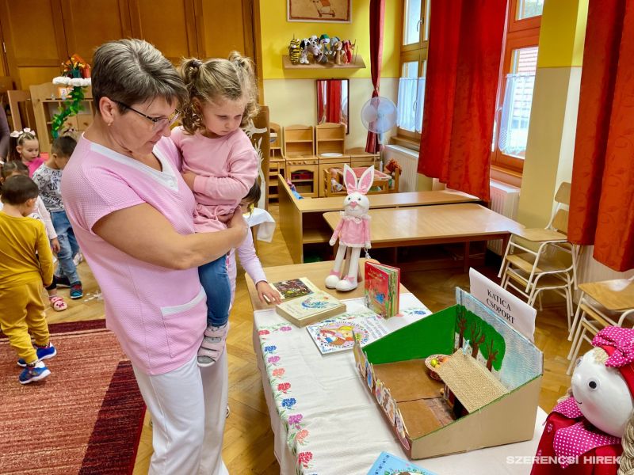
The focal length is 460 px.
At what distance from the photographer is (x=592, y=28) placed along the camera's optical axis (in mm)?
2674

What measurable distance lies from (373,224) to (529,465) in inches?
96.0

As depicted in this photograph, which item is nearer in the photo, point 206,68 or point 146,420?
point 206,68

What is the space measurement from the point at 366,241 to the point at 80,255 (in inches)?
135

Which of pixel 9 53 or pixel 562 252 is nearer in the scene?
pixel 562 252

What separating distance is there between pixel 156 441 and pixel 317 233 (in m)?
2.87

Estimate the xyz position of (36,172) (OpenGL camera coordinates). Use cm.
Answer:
(-211, 49, -348)

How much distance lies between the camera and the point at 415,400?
127 cm

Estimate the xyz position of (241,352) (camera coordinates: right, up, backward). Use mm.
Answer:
(-453, -691, -2773)

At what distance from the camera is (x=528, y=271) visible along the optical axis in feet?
9.84

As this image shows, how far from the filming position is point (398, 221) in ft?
11.3

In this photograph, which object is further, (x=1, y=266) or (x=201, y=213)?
(x=1, y=266)

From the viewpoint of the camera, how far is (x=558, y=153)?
318 centimetres

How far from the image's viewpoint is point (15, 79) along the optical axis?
20.3ft

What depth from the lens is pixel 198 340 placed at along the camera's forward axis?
123 centimetres

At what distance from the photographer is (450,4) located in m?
4.44

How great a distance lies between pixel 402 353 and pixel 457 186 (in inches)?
124

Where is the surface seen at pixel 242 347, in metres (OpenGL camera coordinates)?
(-0.46, -0.67, -2.83)

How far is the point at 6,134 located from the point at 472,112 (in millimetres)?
4168

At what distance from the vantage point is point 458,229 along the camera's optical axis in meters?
3.27

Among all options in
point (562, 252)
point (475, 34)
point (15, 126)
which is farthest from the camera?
point (15, 126)

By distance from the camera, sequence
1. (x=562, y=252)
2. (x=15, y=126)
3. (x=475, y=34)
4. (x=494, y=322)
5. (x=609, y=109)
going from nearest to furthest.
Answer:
(x=494, y=322) → (x=609, y=109) → (x=562, y=252) → (x=475, y=34) → (x=15, y=126)

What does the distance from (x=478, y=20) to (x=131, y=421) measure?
391cm
